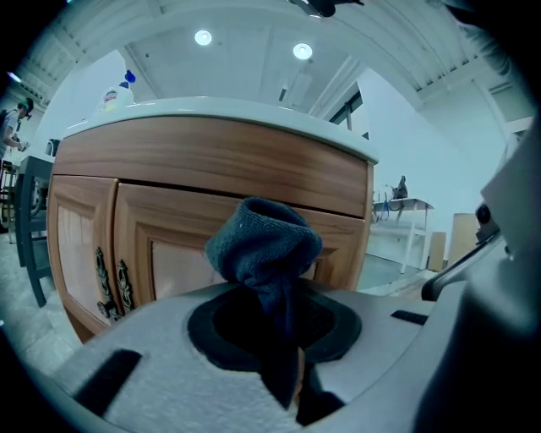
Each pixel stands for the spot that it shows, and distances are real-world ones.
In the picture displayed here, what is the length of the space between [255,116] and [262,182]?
0.065 metres

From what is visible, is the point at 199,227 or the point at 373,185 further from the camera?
the point at 373,185

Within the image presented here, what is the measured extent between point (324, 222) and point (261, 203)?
2.71 inches

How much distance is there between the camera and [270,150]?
0.358ft

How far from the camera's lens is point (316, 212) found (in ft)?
0.384

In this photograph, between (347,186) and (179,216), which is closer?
(179,216)

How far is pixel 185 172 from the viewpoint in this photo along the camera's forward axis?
3.79 inches

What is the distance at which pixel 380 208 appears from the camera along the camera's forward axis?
4.402 feet

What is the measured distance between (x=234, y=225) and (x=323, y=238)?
8.6 centimetres

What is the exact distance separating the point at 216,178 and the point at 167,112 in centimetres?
9.6

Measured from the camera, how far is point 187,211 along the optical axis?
0.319 ft

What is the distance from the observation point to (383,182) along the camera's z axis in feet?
6.024

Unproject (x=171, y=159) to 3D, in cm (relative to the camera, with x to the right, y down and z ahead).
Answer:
(-8.9, -5.0, 9.3)

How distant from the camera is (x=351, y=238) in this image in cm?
12.5

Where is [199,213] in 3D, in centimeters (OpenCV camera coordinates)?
(-5.9, -0.1, 9.9)

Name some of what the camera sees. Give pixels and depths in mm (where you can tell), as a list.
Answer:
- spray bottle [117, 92]
- panelled cabinet door [177, 259]: 102 mm
- dark blue cloth [264, 240]: 75 mm

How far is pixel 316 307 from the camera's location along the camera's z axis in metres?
0.060

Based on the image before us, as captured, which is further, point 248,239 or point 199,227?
point 199,227
